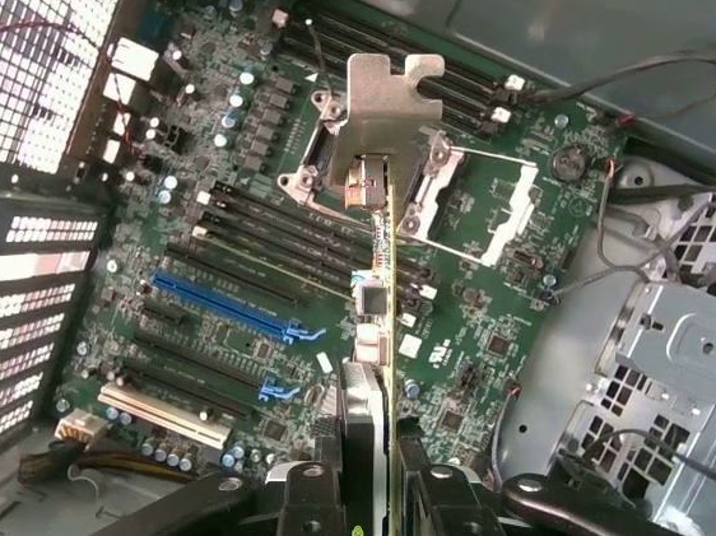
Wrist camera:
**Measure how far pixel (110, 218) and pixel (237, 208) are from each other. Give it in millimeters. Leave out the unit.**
84

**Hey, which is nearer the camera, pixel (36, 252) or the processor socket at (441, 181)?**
pixel (36, 252)

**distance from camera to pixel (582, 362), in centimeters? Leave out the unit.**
35.2

